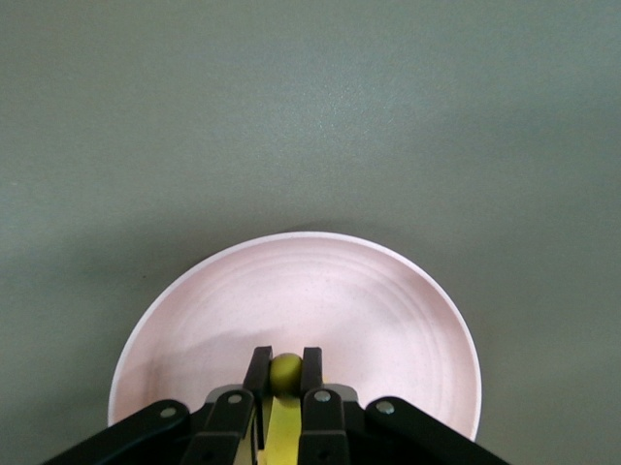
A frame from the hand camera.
> i need the depth for the pink plate seen at (388, 310)
Roughly 207 mm from the viewpoint.
> Is the camera closer to the surface at (131, 362) than to the surface at (489, 254)?
yep
> Judging from the image, how far is the surface at (489, 254) from the pink plate seen at (388, 310)?
That's roughly 71 mm.
> Need depth of the surface at (300, 26) from the camera.
Roughly 194 mm.
> Estimate the camera's range to the surface at (116, 389).
Approximately 186 mm.
